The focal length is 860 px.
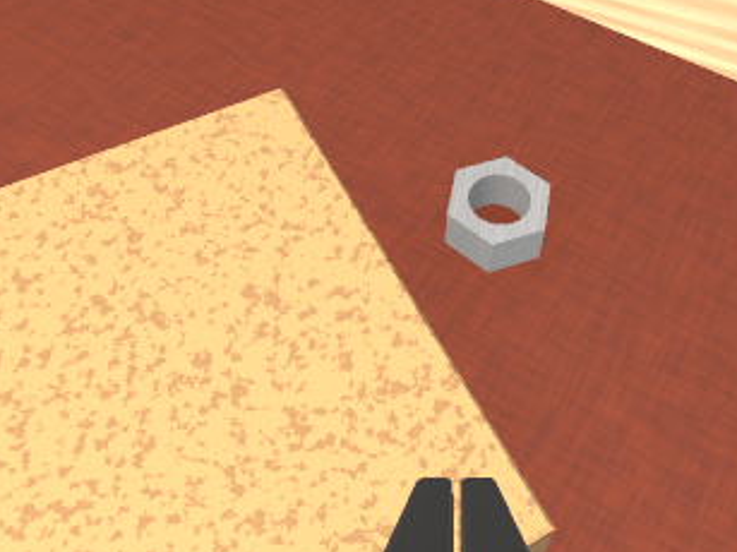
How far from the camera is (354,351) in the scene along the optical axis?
0.162 m

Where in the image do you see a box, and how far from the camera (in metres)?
(73, 466), 0.153 metres

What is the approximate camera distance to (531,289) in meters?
0.225

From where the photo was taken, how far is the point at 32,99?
10.49 inches

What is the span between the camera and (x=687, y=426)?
0.667 feet

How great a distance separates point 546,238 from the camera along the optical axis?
0.233 m

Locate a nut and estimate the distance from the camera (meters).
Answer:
(505, 193), 0.234 meters

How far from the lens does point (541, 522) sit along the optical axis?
5.68 inches

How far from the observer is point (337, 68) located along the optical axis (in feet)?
0.885

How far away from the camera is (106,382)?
16.1 centimetres
